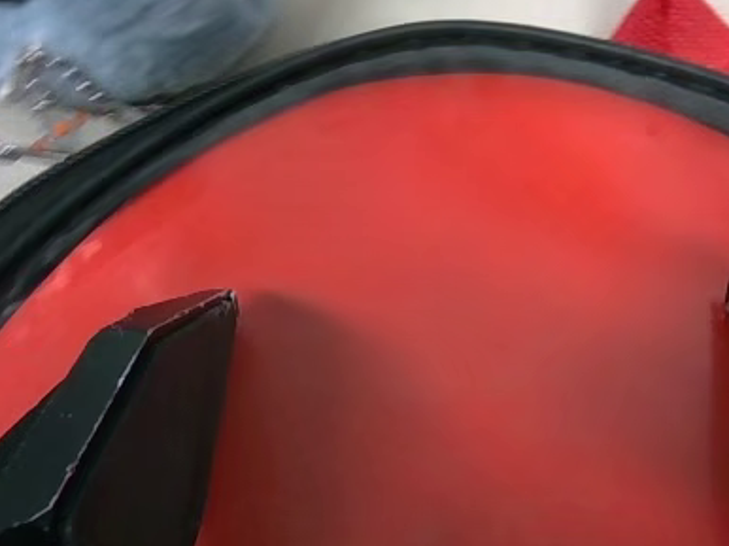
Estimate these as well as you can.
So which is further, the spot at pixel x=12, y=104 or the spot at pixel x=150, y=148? spot at pixel x=12, y=104
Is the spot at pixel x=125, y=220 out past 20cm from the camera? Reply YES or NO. NO
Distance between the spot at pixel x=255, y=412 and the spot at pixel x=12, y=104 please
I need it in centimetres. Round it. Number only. 9
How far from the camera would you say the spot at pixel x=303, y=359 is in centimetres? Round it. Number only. 11
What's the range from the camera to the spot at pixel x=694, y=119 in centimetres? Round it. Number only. 12
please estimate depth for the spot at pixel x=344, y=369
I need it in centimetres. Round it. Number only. 10
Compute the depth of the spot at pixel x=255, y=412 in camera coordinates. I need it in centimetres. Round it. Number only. 10
